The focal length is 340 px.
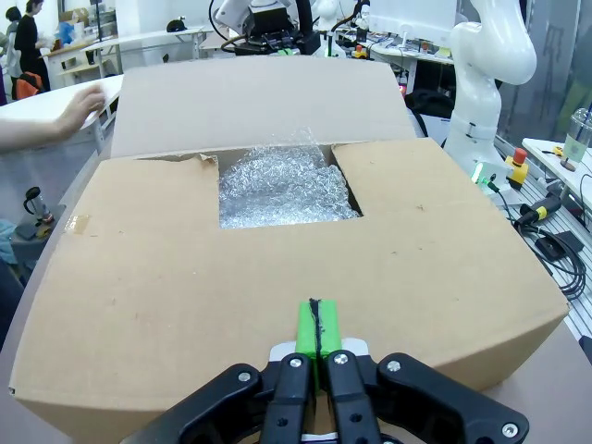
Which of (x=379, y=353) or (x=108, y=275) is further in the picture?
(x=108, y=275)

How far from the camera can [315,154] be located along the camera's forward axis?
1.090 ft

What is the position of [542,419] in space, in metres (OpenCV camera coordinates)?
(0.216, 0.168, 0.196)

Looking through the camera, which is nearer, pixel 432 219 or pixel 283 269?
pixel 283 269

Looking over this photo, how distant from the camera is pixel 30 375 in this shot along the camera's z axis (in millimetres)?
124

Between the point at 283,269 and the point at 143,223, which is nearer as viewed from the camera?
the point at 283,269

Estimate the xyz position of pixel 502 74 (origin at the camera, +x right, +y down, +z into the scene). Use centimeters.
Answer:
(41.4, -30.2, 52.6)

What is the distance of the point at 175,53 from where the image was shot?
321.6 cm

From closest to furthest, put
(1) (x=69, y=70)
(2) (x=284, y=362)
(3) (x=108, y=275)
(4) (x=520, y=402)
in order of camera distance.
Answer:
(2) (x=284, y=362) < (3) (x=108, y=275) < (4) (x=520, y=402) < (1) (x=69, y=70)

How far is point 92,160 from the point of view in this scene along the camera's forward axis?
2340mm

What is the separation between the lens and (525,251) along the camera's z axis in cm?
21.2

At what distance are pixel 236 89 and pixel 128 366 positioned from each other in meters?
0.32

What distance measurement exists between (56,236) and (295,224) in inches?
13.21

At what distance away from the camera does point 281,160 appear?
318mm

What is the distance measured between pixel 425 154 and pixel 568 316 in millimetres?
450

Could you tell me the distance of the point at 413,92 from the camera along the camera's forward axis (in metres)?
1.95

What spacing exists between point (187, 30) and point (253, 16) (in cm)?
295.2

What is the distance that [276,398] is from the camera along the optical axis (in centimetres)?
8.8

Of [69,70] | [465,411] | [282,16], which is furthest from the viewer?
[69,70]

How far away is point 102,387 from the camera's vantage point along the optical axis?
12.9 centimetres

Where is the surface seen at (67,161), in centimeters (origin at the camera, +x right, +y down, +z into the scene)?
(-192.5, -55.2, 235.2)

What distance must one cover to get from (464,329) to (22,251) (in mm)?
1482

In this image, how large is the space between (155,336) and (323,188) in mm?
183
